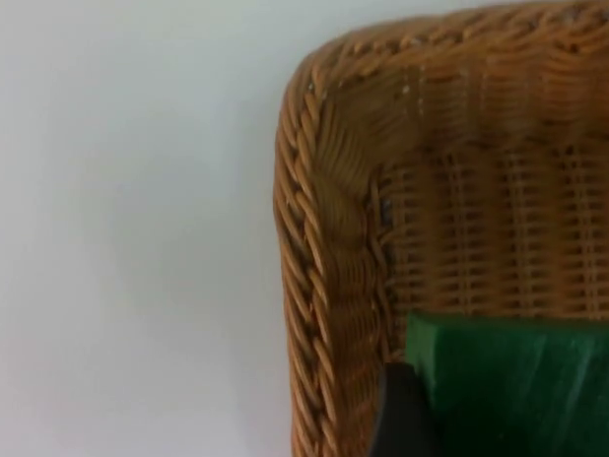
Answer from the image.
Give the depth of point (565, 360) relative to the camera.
Seen from the camera, point (565, 360) lies at a depth of 98 mm.
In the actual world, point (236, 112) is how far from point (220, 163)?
distance from point (236, 112) to point (220, 163) is roughly 24 mm
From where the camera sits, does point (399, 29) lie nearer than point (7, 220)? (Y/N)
Y
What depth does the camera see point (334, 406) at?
The distance between the lens and point (334, 406) is 192 mm.
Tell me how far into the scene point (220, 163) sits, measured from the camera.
Along the camera's viewing axis, point (220, 163) is 267 mm out.
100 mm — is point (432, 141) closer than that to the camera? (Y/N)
N
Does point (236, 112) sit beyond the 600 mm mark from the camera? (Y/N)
N
